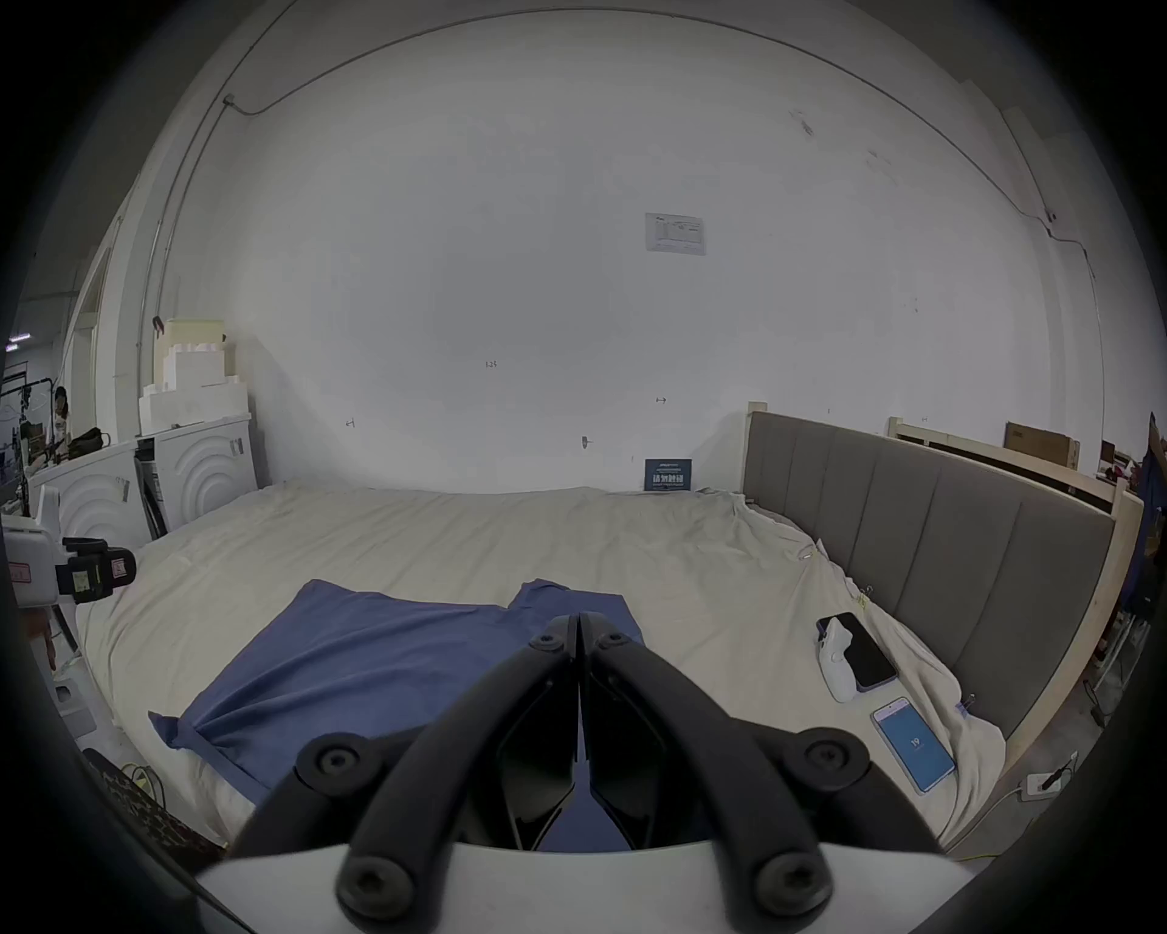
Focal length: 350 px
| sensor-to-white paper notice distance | 104.7 cm |
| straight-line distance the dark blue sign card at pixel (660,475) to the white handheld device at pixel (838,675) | 95.8 cm |
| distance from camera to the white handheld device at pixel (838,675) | 33.1 cm |
